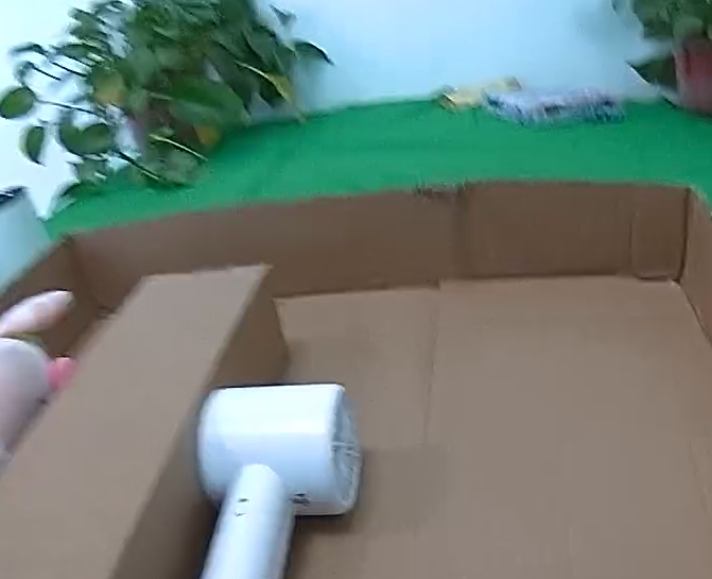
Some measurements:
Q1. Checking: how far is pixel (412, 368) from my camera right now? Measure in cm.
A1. That's 41.8 centimetres.

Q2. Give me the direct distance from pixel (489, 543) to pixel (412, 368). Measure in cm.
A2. 14.6 centimetres or so.

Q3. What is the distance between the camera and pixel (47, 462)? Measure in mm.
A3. 260 millimetres or so.

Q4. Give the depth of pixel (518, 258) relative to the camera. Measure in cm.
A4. The depth is 48.2 centimetres.

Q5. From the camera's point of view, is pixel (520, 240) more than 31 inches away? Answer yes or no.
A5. No

